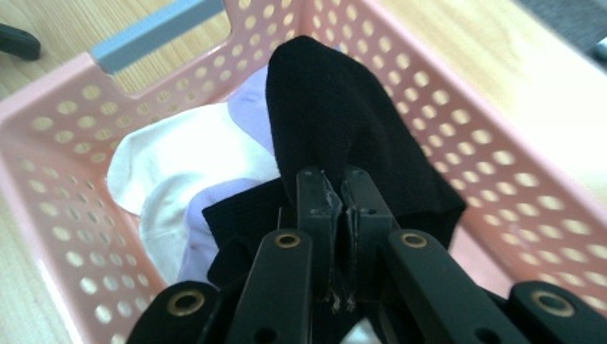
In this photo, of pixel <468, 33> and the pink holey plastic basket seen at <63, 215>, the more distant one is pixel <468, 33>.
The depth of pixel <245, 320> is 4.9 cm.
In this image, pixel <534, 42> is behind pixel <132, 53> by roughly 9.1 cm.
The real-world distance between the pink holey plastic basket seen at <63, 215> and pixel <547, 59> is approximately 36.5 cm.
